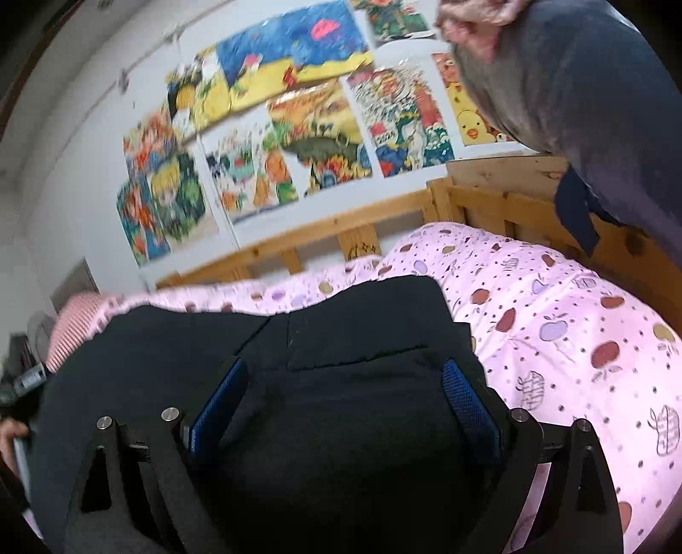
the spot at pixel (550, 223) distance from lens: 29.7 centimetres
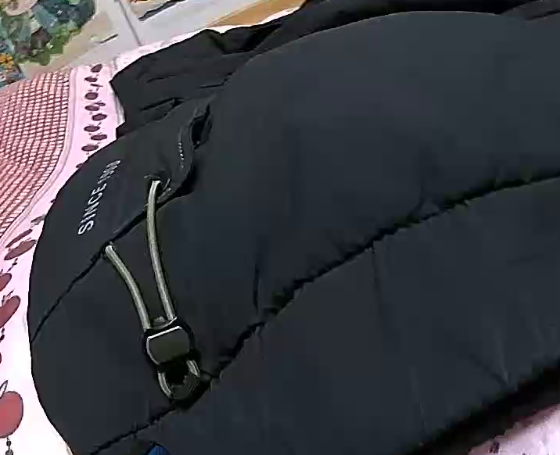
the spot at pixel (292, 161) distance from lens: 12.5 centimetres
